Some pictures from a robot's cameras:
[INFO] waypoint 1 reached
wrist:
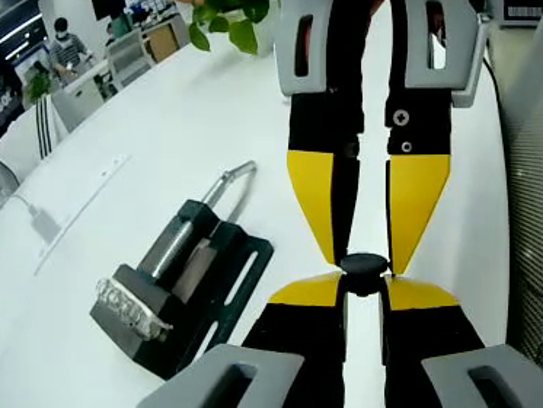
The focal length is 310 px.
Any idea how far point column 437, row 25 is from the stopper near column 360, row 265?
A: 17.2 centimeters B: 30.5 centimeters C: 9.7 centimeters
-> C
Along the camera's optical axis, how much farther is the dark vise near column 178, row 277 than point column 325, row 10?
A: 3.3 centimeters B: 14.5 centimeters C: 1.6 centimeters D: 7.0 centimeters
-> B
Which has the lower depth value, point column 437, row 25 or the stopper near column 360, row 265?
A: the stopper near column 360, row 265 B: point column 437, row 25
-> B
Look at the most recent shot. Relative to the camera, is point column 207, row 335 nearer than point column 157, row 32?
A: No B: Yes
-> B
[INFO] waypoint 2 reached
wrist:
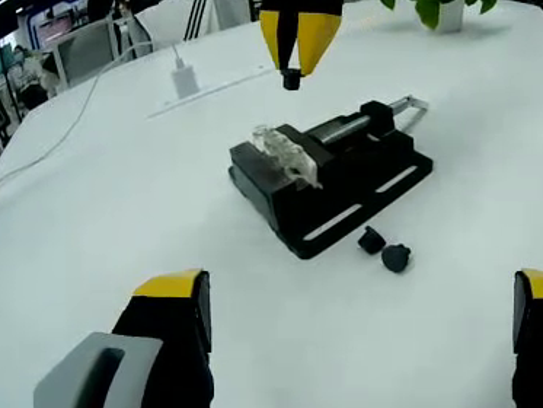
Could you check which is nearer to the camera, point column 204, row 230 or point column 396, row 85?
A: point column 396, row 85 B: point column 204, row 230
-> B
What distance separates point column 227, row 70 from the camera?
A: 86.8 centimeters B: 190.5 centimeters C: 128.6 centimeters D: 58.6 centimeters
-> D
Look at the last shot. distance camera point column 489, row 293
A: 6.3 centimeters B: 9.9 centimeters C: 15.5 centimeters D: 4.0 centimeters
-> C
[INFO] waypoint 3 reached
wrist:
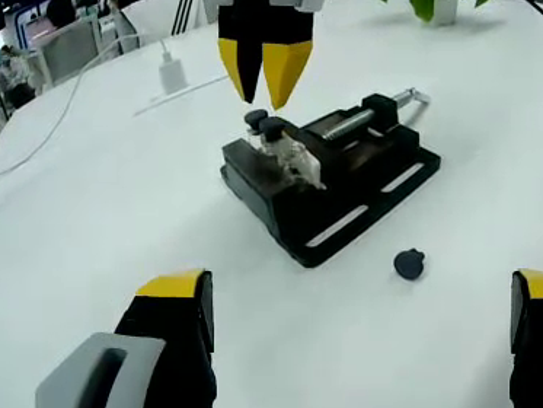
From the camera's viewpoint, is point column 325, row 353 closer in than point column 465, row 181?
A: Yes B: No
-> A
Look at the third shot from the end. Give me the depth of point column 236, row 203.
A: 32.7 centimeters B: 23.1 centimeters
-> A
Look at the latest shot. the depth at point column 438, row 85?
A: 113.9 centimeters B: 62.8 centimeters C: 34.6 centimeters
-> C
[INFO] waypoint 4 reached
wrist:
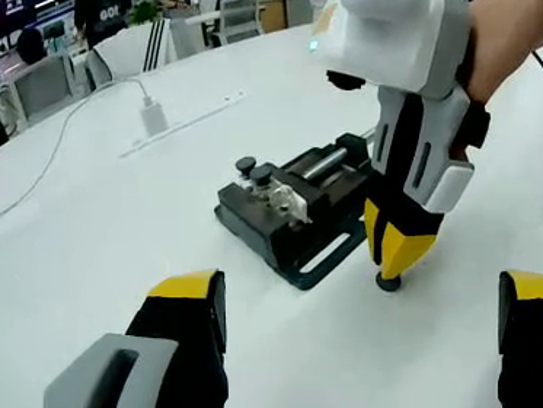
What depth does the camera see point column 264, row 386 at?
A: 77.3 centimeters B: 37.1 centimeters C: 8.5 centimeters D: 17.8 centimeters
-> D
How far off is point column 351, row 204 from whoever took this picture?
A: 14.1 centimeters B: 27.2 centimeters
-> B
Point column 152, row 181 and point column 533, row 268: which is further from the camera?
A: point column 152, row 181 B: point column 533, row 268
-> A
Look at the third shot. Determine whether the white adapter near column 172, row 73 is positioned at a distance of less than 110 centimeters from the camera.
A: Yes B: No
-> A
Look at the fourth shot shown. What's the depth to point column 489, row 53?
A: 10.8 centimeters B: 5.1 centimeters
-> A
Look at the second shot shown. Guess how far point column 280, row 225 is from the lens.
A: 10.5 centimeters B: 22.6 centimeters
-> B
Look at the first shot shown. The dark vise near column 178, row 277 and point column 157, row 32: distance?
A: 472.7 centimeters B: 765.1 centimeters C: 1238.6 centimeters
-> A
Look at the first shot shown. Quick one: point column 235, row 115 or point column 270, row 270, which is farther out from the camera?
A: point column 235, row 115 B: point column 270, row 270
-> A
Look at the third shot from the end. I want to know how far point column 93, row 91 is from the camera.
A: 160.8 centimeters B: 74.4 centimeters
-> B
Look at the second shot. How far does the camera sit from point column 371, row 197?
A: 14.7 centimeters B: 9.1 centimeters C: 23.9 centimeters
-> C
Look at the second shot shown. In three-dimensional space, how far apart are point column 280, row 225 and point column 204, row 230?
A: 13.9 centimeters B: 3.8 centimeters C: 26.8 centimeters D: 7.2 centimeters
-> D
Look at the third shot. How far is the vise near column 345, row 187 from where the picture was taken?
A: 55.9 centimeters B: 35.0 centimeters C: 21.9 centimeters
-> C
